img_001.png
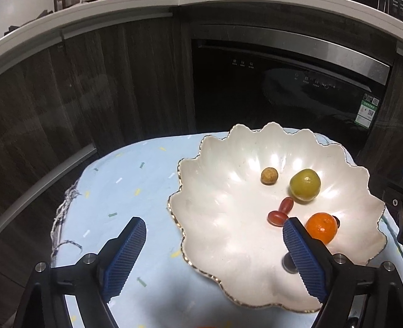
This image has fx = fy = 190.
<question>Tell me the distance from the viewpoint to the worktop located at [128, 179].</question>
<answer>That's 32.2 cm.</answer>
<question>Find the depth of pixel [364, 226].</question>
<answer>Around 17.8 cm.</answer>
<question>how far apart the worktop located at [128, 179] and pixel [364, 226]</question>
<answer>About 37.7 cm apart.</answer>
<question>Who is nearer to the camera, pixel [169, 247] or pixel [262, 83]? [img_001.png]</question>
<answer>Pixel [169, 247], by the look of it.</answer>
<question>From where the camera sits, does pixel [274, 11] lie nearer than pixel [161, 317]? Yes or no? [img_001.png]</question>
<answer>No.</answer>
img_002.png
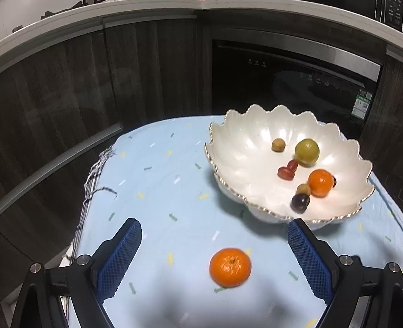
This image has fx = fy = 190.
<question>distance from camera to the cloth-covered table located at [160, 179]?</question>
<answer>Its depth is about 31.8 cm.</answer>
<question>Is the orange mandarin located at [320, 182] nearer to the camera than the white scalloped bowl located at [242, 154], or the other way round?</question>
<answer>The orange mandarin is nearer the lens.</answer>
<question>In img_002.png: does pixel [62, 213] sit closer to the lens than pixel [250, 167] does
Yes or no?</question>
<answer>No.</answer>
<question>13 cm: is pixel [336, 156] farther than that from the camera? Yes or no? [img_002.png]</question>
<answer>Yes.</answer>
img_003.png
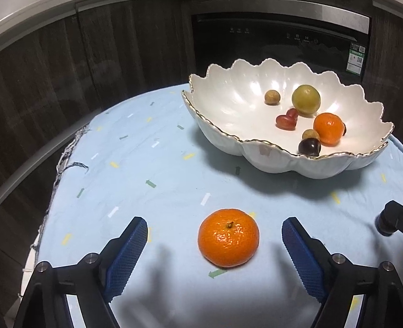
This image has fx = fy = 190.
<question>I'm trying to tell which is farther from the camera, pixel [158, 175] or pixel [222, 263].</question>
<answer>The farther one is pixel [158, 175].</answer>
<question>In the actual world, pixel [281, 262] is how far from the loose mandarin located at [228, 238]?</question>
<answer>About 5.4 cm apart.</answer>
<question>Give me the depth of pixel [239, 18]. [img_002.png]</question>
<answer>Its depth is about 50.7 cm.</answer>
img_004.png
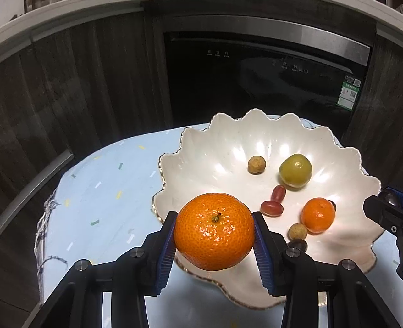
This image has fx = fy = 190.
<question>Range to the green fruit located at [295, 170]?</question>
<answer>I'd say 23.3 cm.</answer>
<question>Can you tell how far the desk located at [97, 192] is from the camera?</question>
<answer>About 27.3 cm.</answer>
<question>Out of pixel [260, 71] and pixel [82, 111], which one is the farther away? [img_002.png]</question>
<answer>Pixel [260, 71] sits farther back.</answer>
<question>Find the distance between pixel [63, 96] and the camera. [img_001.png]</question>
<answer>37.3 cm.</answer>
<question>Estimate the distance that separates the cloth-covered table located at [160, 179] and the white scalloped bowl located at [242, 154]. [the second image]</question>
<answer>I get 15.4 cm.</answer>
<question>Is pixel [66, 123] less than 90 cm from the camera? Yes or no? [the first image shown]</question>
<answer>Yes.</answer>
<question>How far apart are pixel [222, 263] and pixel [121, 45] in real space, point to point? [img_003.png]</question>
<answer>Just about 61.5 cm.</answer>
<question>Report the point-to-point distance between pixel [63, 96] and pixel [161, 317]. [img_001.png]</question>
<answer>Roughly 50.3 cm.</answer>
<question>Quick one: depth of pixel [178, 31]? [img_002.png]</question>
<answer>It's about 56.0 cm away.</answer>
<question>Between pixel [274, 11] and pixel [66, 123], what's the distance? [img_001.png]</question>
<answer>The distance is about 60.2 cm.</answer>
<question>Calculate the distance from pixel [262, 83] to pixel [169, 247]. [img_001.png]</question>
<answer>Straight line: 47.5 cm.</answer>
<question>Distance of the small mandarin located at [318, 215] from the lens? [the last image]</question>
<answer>18.8 cm from the camera.</answer>
